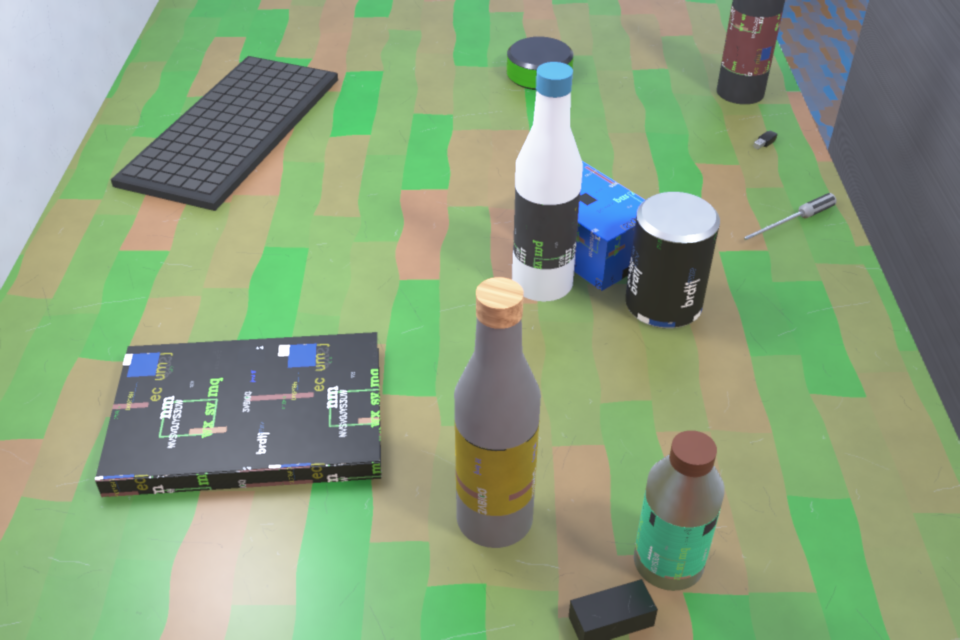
Operator: Distance of the block @ <613, 612> from the lens?
1) 1.56 meters
2) 1.05 meters
3) 0.70 meters
4) 0.47 meters
Robot: 3)
Operator: i need the depth for the book @ <244, 415>
1) 0.27 meters
2) 0.47 meters
3) 0.84 meters
Robot: 3)
Operator: At what distance from the camera does the surface at <309, 467> appear?
1) 0.18 meters
2) 1.67 meters
3) 0.80 meters
4) 0.38 meters
Robot: 3)
Operator: Distance, the block @ <613, 612> to the can @ <534, 56>?
1) 0.48 meters
2) 0.29 meters
3) 1.27 meters
4) 0.78 meters
Robot: 4)
Operator: How far back from the lens is the bottle @ <547, 192>?
1) 0.53 meters
2) 1.50 meters
3) 0.89 meters
Robot: 3)
